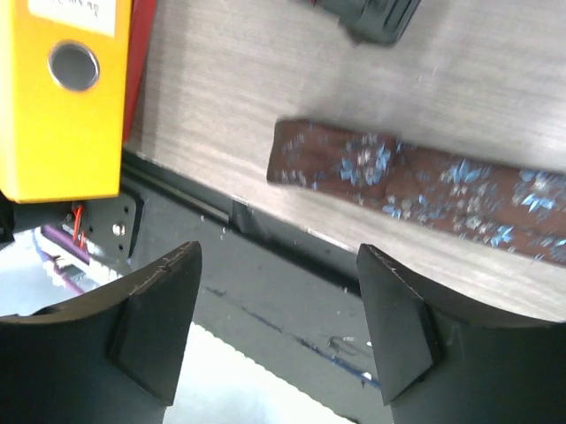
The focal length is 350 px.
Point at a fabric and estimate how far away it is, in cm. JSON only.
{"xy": [500, 207], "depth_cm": 18.9}
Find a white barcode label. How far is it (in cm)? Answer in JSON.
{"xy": [91, 15], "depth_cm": 21.3}
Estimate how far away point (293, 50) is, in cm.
22.7
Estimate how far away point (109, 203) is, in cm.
32.2
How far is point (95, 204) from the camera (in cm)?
33.0
